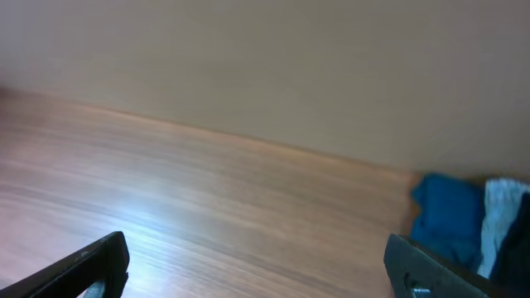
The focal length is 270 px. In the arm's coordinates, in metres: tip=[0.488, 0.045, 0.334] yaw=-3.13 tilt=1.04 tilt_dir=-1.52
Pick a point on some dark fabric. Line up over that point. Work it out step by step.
Dark fabric: at (510, 272)
Where the gripper would land: below the image
Offset right in the image ~ 0.279 m
Offset up in the image ~ 0.038 m
Image right, in the arm's axes = (cos(yaw), sin(yaw)) = (cos(-3.13), sin(-3.13)) = (-1.000, -0.012)
Image up, in the arm's axes = (-sin(yaw), cos(yaw)) = (0.012, -1.000)
Move = offset right * image right + offset up * image up = 0.279 * (-1.000, -0.012) + 0.038 * (0.012, -1.000) = (-0.279, -0.041) m
Goal = tip + move = (0.488, 0.045) + (-0.279, -0.041) = (0.209, 0.004) m
Length of the move = sqrt((-0.279)**2 + (-0.041)**2) = 0.282 m
Lined up before moving (within 0.02 m)? 0.282 >= 0.02, so no
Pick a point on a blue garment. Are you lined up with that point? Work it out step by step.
Blue garment: at (448, 223)
Where the gripper would land: below the image
Offset right in the image ~ 0.248 m
Offset up in the image ~ 0.108 m
Image right, in the arm's axes = (cos(yaw), sin(yaw)) = (cos(-3.13), sin(-3.13)) = (-1.000, -0.012)
Image up, in the arm's axes = (-sin(yaw), cos(yaw)) = (0.012, -1.000)
Move = offset right * image right + offset up * image up = 0.248 * (-1.000, -0.012) + 0.108 * (0.012, -1.000) = (-0.247, -0.111) m
Goal = tip + move = (0.488, 0.045) + (-0.247, -0.111) = (0.241, -0.066) m
Length of the move = sqrt((-0.247)**2 + (-0.111)**2) = 0.271 m
Lined up (within 0.02 m)? 0.271 >= 0.02, so no
